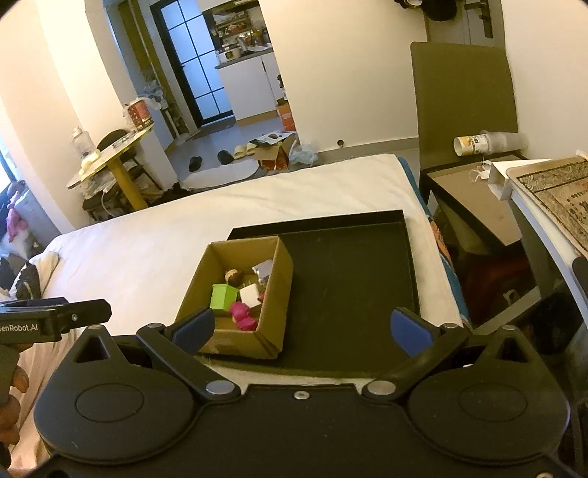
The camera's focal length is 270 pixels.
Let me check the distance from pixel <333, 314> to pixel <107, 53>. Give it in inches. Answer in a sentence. The direct distance between pixel <333, 314> and pixel <107, 53> works out to 86.3 inches.
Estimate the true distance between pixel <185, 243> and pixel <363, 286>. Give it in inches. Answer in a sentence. Taking depth into account, pixel <185, 243> and pixel <363, 286> are 20.0 inches apart.
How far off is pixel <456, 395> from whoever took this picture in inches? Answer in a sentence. The depth at pixel <456, 395> is 1.9 inches.
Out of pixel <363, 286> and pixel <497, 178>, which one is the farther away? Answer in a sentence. Of pixel <363, 286> and pixel <497, 178>, the more distant from the viewpoint is pixel <363, 286>.
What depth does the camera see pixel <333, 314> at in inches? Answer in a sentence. The depth at pixel <333, 314> is 18.3 inches.
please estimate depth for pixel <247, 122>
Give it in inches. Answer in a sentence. Judging by eye, pixel <247, 122> is 107.5 inches from the camera.
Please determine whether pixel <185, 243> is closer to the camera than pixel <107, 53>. yes
